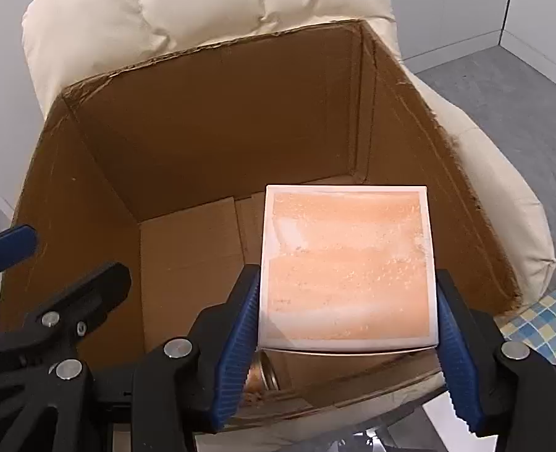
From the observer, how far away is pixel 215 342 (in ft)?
0.28

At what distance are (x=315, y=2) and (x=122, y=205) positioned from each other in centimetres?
35.5

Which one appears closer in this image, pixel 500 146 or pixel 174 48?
pixel 174 48

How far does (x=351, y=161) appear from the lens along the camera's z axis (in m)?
0.45

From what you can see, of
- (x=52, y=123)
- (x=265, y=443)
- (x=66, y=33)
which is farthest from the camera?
(x=66, y=33)

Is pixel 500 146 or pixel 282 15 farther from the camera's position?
pixel 500 146

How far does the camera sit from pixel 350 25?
0.982ft

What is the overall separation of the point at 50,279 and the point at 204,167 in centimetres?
21.6

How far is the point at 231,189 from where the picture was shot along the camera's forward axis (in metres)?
0.46

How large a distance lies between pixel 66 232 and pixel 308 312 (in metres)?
0.28

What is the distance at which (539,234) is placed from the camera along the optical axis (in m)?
0.28

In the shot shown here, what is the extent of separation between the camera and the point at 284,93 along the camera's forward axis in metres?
0.35

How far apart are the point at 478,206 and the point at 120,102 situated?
1.029ft

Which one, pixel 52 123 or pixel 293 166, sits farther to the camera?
pixel 293 166

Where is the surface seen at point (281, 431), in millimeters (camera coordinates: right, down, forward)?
(-4, 209, 347)

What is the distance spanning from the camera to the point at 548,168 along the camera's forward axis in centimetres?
90.8

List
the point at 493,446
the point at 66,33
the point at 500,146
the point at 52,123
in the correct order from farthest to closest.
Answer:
the point at 500,146 > the point at 66,33 > the point at 52,123 > the point at 493,446

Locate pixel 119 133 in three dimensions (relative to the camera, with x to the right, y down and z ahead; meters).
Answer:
(-0.163, -0.088, 0.354)

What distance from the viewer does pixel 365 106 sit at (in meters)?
0.36

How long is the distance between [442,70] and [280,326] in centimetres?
139.3

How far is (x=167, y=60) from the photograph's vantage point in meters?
0.30

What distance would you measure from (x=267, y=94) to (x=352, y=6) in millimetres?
202

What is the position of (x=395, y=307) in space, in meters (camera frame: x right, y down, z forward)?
(0.031, 0.023, 0.099)
